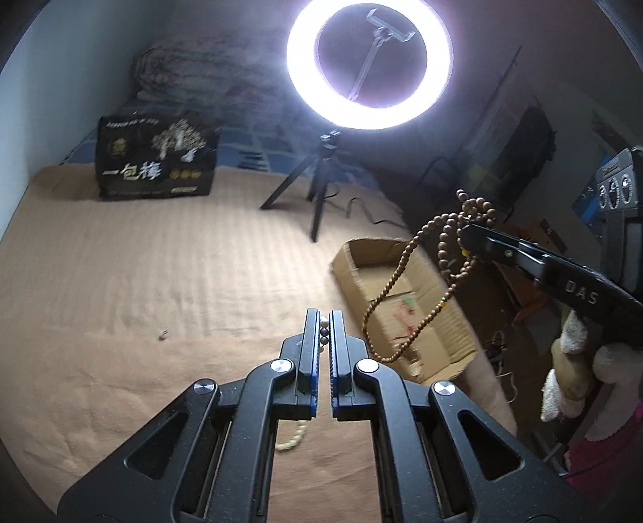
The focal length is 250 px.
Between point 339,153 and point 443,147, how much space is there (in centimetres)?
130.6

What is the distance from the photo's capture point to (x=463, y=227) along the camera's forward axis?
15.3 centimetres

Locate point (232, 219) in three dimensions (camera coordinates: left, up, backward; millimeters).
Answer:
(160, 61, -419)

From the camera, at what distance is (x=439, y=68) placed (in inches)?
11.42

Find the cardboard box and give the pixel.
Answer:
(402, 281)

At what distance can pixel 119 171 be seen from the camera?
11.74 inches

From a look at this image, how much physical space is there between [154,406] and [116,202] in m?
0.35

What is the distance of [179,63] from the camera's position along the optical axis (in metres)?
0.63

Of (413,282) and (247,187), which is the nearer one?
(413,282)

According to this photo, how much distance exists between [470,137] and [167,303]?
6.716 ft

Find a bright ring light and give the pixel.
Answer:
(370, 64)

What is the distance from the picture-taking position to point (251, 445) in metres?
0.04

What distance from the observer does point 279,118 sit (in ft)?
3.16

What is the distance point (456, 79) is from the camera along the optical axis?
4.123 feet

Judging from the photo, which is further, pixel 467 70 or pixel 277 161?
pixel 467 70

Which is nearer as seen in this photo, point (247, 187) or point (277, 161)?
point (247, 187)

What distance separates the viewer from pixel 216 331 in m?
0.27

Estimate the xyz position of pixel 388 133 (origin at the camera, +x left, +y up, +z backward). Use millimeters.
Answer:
(-514, 935, -1720)

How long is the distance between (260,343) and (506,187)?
105.10 inches
